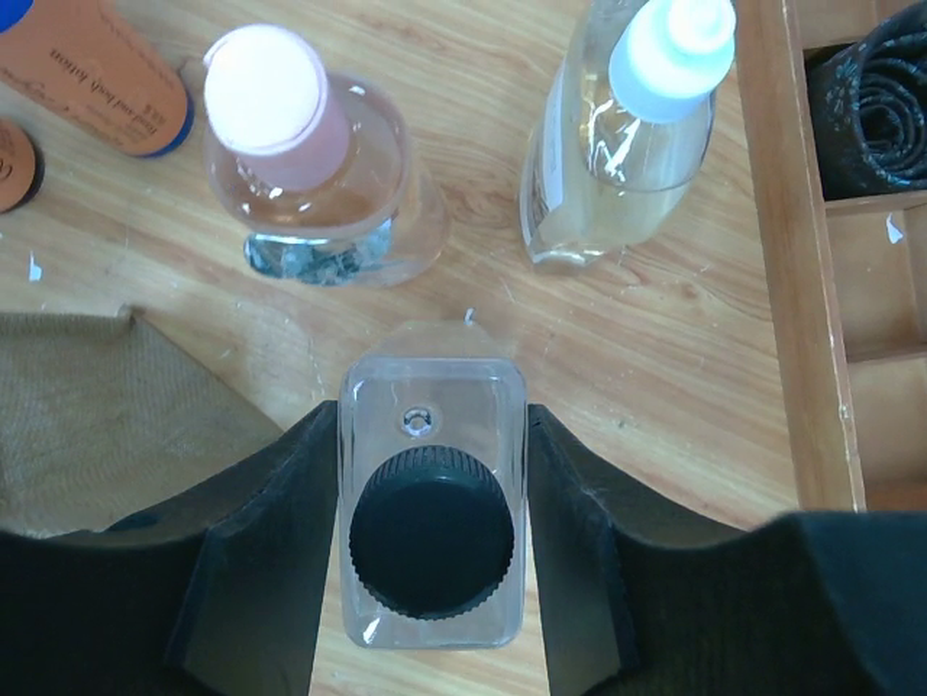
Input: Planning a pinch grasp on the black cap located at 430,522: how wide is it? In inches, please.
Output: My estimate is 1.3 inches.
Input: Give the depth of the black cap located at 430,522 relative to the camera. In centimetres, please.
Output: Somewhere near 11.4 centimetres.
